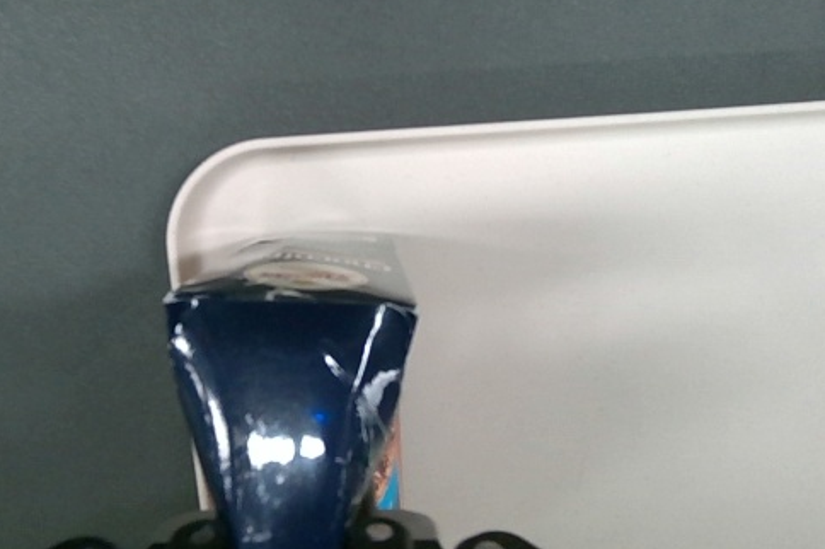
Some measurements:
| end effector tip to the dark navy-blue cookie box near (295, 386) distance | 56 mm |
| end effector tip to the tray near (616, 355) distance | 108 mm |
